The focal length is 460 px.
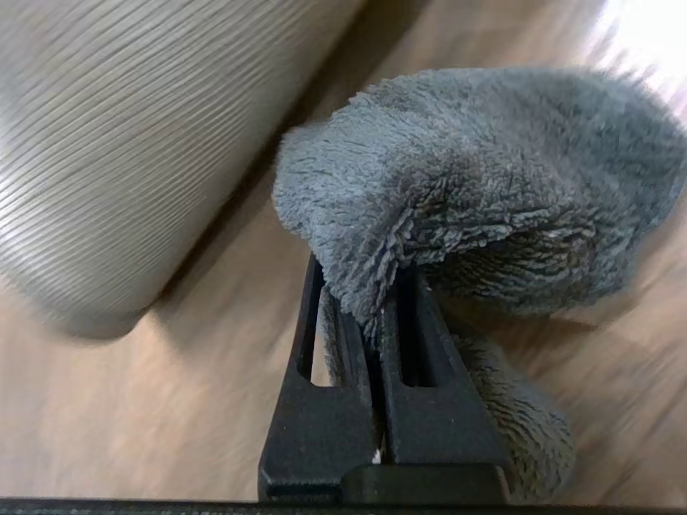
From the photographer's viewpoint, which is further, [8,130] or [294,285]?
[294,285]

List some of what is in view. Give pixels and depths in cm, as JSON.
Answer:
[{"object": "cloth", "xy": [479, 178], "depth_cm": 10.9}]

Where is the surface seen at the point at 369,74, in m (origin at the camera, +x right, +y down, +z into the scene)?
(0.012, -0.084, 0.213)

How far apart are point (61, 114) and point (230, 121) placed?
6.0 centimetres

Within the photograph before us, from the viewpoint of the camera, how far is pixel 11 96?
0.532ft

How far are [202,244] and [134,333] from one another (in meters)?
0.116

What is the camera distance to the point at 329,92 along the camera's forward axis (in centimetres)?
22.7

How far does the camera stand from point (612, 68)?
0.157 metres

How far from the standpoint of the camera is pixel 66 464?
46.3cm

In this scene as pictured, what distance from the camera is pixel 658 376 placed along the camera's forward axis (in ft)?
0.530

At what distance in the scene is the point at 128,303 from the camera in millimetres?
253

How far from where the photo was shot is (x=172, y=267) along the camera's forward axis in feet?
0.835

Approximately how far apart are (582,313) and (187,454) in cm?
27.7

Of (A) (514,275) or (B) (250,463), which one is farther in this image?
(B) (250,463)

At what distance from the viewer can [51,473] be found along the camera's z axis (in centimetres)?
48.7

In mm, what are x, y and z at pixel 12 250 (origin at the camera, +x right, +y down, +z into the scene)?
(-146, -3, 196)

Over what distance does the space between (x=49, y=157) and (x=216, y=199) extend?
0.071 meters

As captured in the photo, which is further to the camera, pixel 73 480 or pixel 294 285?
pixel 73 480
